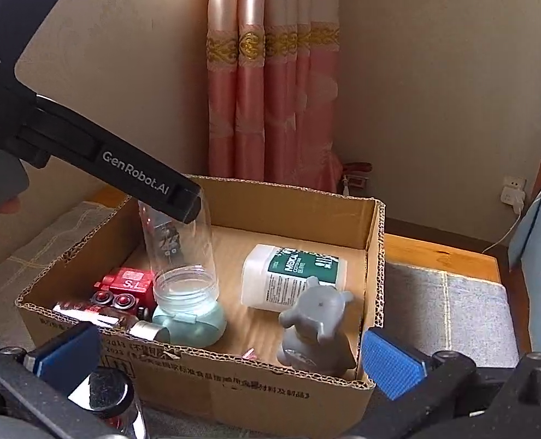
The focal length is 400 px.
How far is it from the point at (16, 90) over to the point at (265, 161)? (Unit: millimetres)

I'd say 777 millimetres.

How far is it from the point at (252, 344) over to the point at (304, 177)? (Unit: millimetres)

I'd say 816 millimetres.

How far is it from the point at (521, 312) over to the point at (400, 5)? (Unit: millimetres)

I'd say 1005 millimetres.

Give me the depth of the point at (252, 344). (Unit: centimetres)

Roughly 31.8 centimetres from the viewpoint.

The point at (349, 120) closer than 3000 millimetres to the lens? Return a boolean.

True

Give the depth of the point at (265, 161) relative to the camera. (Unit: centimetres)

It's 89.1 centimetres away.

